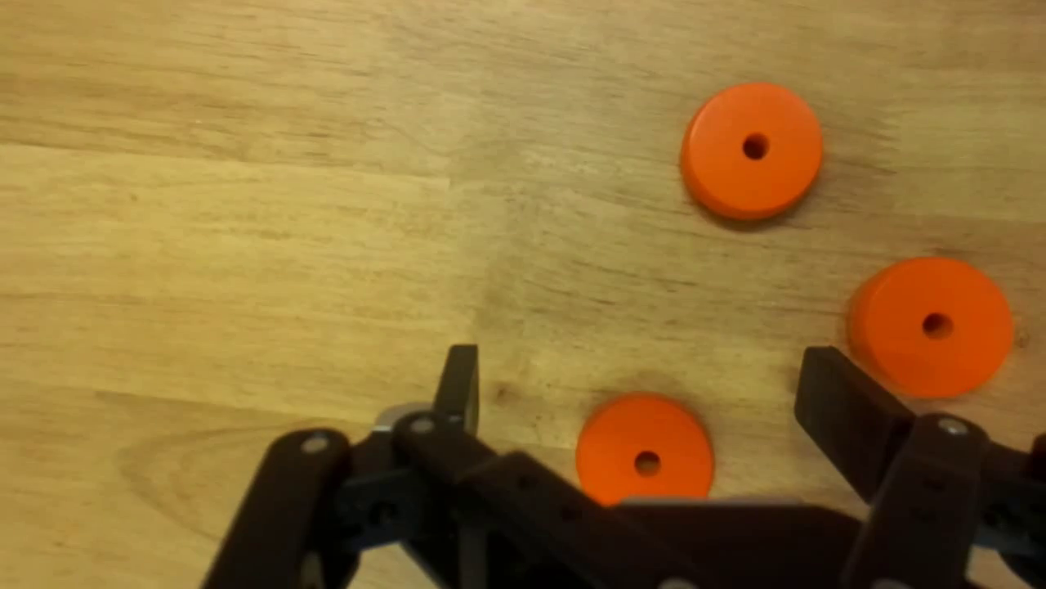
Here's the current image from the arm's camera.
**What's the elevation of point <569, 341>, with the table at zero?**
It's 0.0 inches up.

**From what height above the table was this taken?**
It's 6.9 inches up.

